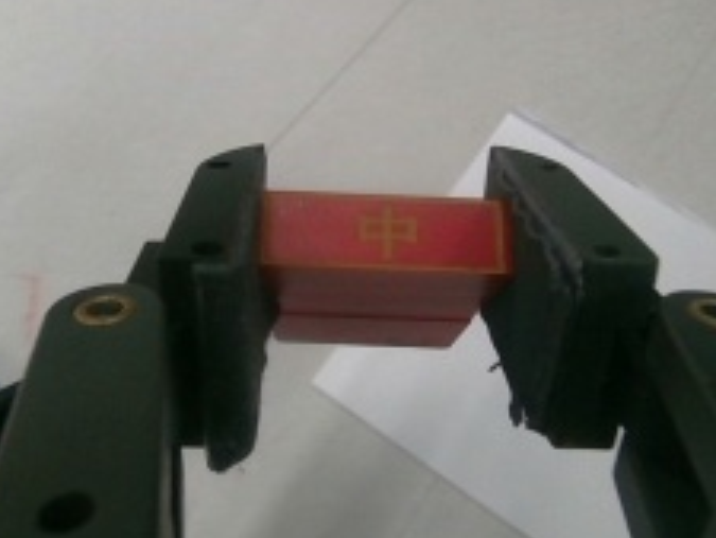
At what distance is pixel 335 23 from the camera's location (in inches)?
9.03

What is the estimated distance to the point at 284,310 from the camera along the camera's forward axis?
11.0cm

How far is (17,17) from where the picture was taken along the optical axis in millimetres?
219

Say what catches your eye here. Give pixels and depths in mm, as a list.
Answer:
- red block (383,269): 99 mm

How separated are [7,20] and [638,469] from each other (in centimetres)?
22.6

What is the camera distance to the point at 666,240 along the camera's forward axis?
206 mm

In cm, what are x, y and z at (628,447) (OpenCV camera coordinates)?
(3.2, 2.1, 8.4)

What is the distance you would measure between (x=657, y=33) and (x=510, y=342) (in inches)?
7.29

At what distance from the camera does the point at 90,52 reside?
0.708 feet

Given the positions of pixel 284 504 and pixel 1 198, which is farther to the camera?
pixel 1 198

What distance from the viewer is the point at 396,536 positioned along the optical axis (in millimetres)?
165

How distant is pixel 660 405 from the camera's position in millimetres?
78

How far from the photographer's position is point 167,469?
0.193 feet

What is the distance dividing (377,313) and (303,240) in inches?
0.81

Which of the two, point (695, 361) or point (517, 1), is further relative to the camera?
point (517, 1)

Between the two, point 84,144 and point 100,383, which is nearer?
point 100,383

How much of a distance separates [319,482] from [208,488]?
2.7 cm

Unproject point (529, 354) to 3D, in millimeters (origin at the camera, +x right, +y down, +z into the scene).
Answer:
(23, 12, 94)
